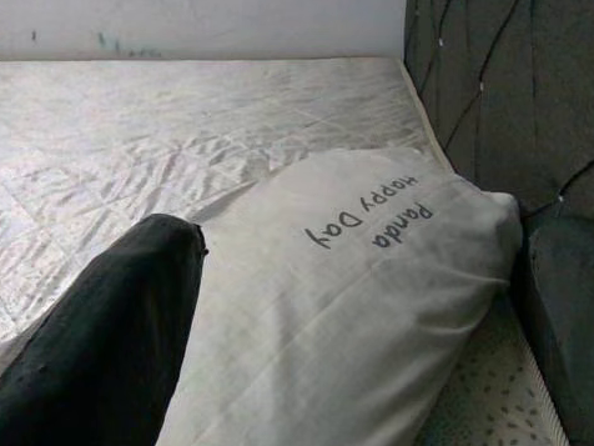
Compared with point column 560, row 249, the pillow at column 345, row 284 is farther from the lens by 0.309 metres.
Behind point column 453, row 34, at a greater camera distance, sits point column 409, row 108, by 0.245 metres.
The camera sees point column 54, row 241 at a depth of 0.723 metres.
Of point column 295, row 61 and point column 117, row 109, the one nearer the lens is point column 117, row 109.
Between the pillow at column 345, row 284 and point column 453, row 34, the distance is 0.536 metres.
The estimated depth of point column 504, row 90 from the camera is 0.565 metres.
